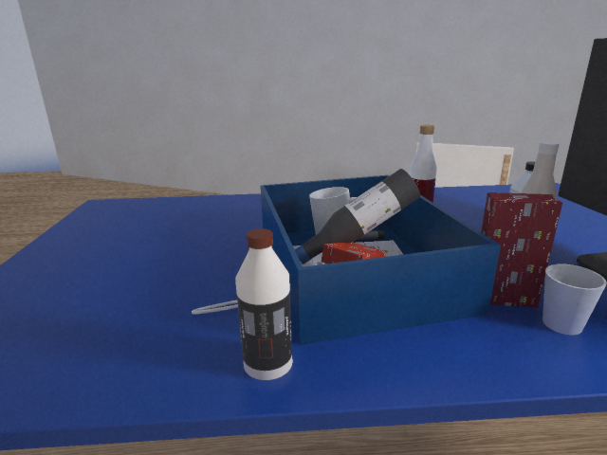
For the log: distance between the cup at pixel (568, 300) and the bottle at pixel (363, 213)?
31.3 cm
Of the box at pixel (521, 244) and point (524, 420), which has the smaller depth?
the box at pixel (521, 244)
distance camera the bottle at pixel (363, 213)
67.2 cm
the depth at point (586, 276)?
59.5 cm
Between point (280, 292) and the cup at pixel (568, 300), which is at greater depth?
the cup at pixel (568, 300)
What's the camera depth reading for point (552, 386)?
49.6 cm
